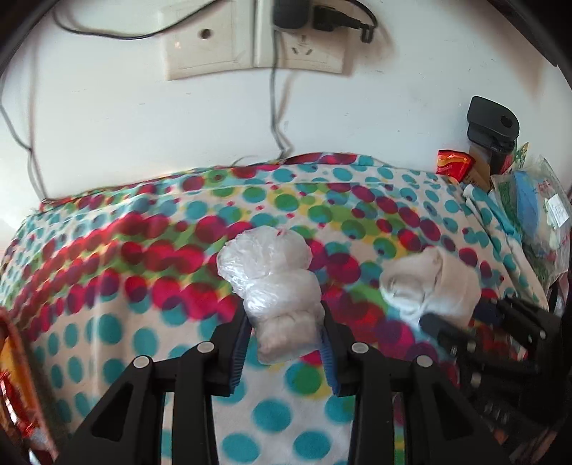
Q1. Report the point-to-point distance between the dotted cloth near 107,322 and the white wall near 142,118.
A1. Roughly 20.3 centimetres

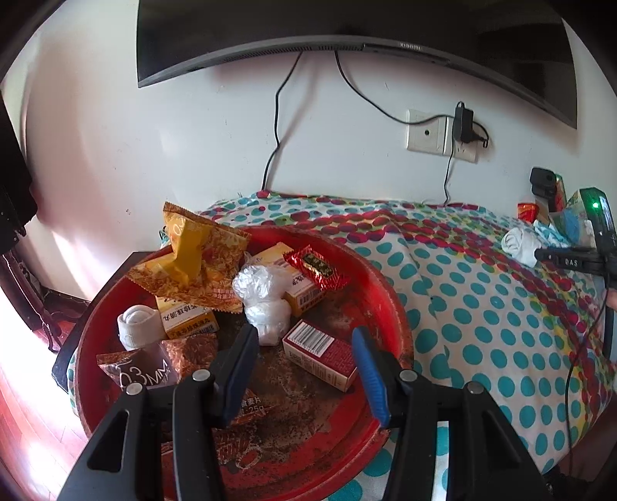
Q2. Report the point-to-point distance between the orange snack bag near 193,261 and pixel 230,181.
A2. Roughly 34.8 centimetres

